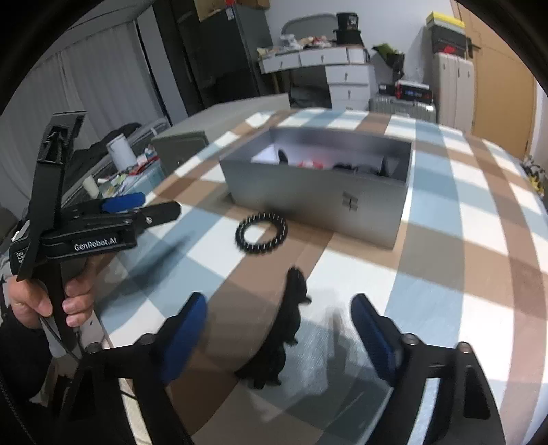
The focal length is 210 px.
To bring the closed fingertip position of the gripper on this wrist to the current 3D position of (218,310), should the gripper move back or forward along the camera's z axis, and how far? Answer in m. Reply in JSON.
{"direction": "forward", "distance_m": 0.026}

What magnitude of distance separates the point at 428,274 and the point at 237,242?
6.73 inches

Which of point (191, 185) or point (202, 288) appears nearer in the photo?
point (202, 288)

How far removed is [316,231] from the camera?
0.194 metres

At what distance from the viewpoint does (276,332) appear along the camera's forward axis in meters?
0.131

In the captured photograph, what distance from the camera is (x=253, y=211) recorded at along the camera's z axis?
23.4cm

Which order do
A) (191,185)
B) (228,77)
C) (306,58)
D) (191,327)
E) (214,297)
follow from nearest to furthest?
(191,327)
(214,297)
(191,185)
(306,58)
(228,77)

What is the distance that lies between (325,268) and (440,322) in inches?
3.97

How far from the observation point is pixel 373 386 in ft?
0.311

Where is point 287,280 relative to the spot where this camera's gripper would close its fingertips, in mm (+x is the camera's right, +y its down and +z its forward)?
(5, -4, 29)

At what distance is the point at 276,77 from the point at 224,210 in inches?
79.51

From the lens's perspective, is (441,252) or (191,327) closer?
(191,327)

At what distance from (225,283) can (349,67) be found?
1.716 m

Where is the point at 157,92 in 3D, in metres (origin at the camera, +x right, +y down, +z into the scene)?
(-1.794, -2.127, 2.158)

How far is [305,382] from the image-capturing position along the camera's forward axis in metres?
0.107

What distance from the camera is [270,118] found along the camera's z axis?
0.516 m

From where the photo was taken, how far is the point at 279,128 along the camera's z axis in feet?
0.805

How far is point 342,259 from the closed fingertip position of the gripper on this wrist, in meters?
0.064

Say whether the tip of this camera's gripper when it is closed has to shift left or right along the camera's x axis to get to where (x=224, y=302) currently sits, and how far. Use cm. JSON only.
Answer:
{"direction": "left", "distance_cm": 4.6}

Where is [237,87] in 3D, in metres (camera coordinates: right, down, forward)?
(-0.422, -1.508, 1.689)

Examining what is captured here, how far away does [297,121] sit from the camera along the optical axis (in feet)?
1.526

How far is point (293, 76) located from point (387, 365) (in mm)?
2411

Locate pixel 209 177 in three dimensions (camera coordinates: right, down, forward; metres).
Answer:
(-0.118, -0.101, 0.328)

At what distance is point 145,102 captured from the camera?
217.7 centimetres

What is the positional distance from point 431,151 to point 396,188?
0.260 m

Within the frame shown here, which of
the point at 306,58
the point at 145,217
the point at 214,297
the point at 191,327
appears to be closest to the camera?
the point at 191,327
